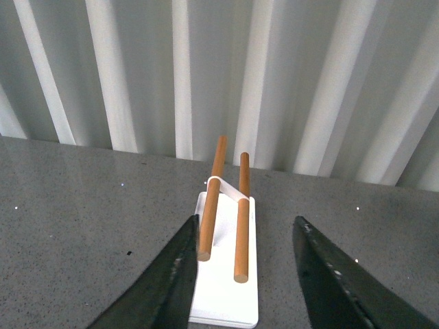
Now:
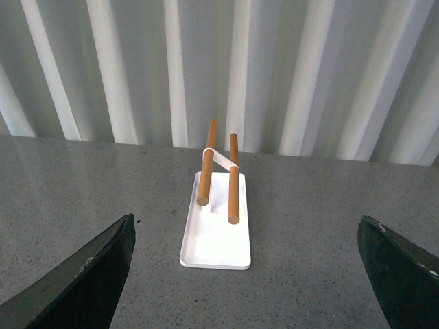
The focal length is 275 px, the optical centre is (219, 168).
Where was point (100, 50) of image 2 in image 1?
[97, 48]
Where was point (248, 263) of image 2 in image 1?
[255, 321]
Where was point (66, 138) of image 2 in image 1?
[60, 141]
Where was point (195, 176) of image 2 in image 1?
[198, 197]
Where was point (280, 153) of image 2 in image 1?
[296, 171]
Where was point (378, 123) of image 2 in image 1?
[411, 144]
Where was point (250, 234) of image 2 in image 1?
[258, 278]
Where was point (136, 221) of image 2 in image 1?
[127, 253]
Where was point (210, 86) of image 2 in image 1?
[221, 94]
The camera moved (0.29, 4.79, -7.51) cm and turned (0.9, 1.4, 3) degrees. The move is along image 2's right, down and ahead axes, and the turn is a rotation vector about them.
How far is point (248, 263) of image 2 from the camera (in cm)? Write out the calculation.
Same point in image 1: (255, 321)
Lens distortion: small
With the camera's turn undone = (255, 321) rotated by (-0.9, -1.4, -3) degrees = (257, 324)
Disparity in y = 324 - 263 = 61 px
Pixels from centre = 324 - 168 = 156 px
Depth = (focal length * move down - pixels from centre * move ahead) / disparity = (275 * 4.79 - 156 * (-7.51)) / 61 = (1317.25 - (-1171.56)) / 61 = 2488.81 / 61 = 40.8 cm
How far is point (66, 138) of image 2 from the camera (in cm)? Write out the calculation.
Same point in image 1: (60, 141)
Lens distortion: small
With the camera's turn undone = (60, 141) rotated by (-0.9, -1.4, -3) degrees = (50, 154)
Disparity in x = 50 - 66 = -16 px
Pixels from centre = 50 - 219 = -169 px
Depth = (focal length * move right - pixels from centre * move ahead) / disparity = (275 * 0.29 - (-169) * (-7.51)) / (-16) = (79.75 - 1269.19) / (-16) = -1189.44 / (-16) = 74.3 cm
